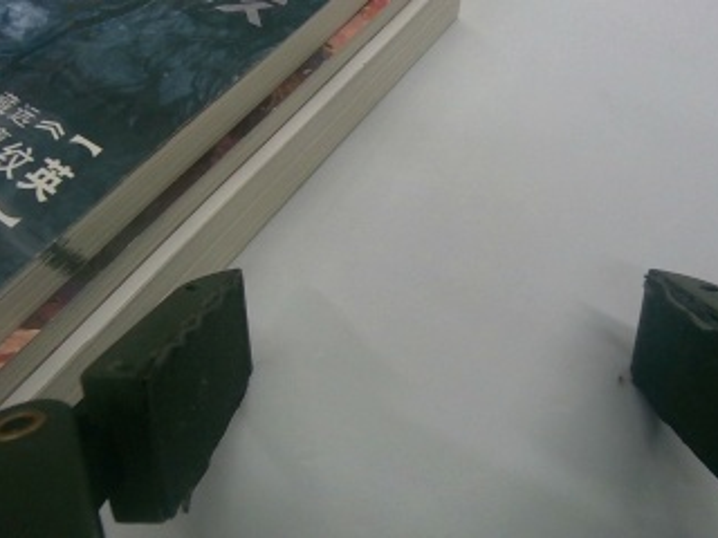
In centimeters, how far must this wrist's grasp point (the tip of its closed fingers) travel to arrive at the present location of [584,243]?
3.8

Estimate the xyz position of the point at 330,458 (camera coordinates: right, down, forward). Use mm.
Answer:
(-5, 36, 94)

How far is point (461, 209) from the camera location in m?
0.12

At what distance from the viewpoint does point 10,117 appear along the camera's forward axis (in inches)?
3.83

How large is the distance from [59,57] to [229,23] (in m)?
0.04

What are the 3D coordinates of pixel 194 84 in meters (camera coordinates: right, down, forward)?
(-0.032, -0.036, 0.098)

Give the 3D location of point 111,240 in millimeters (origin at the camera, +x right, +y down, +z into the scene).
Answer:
(-44, -5, 91)

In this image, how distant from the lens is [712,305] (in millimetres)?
69

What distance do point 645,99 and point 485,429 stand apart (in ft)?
0.34

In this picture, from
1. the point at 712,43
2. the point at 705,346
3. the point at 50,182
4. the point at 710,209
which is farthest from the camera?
the point at 712,43

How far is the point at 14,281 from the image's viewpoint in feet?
0.27

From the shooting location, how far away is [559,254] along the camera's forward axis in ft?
0.36

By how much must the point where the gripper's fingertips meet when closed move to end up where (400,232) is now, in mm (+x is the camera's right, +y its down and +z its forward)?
(-8, -15, 6)

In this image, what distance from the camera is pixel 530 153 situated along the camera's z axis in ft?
0.41

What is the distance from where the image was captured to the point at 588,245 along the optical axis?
11.1cm

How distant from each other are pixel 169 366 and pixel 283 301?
0.153 feet

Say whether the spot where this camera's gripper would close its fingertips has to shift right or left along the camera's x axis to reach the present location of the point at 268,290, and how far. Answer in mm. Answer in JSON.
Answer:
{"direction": "left", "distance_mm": 38}

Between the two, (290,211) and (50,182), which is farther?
(290,211)

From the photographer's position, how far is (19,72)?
0.10 m

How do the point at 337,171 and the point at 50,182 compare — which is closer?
the point at 50,182

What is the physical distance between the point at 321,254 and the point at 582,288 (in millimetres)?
60

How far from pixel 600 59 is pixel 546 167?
1.84 inches

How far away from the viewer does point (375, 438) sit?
95mm

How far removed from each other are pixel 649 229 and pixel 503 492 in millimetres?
71

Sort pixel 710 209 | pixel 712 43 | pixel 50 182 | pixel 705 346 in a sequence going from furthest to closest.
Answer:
pixel 712 43 → pixel 710 209 → pixel 50 182 → pixel 705 346

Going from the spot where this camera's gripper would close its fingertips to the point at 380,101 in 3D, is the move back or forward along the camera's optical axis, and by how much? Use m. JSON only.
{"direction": "forward", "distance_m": 0.027}
